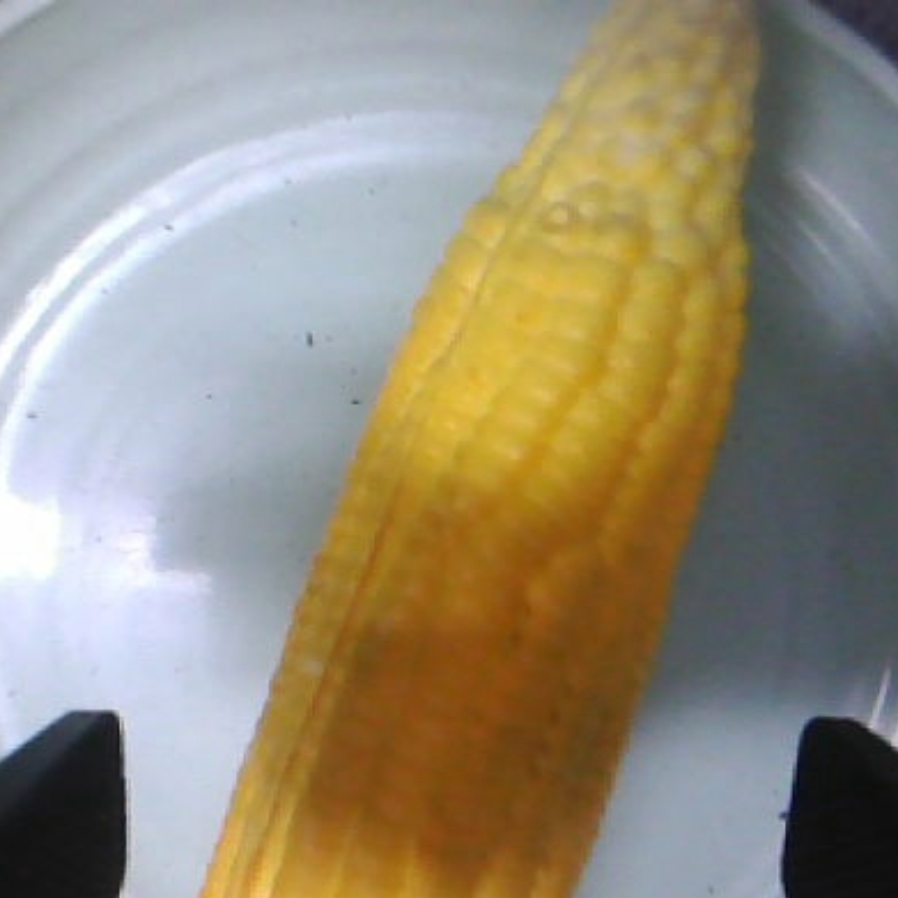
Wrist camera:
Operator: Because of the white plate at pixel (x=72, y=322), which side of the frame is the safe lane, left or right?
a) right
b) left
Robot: a
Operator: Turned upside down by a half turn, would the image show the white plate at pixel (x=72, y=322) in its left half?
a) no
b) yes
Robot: a
